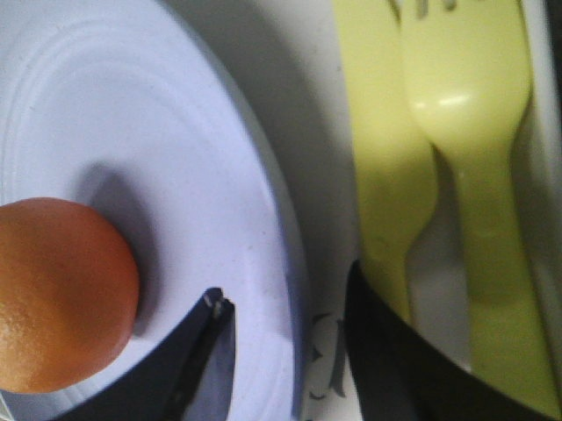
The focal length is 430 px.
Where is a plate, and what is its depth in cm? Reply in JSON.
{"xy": [126, 122], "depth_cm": 17.1}
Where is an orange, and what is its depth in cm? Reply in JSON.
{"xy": [68, 275], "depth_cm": 14.4}
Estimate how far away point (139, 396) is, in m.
0.068
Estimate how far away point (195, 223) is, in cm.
15.9
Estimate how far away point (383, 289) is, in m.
0.118
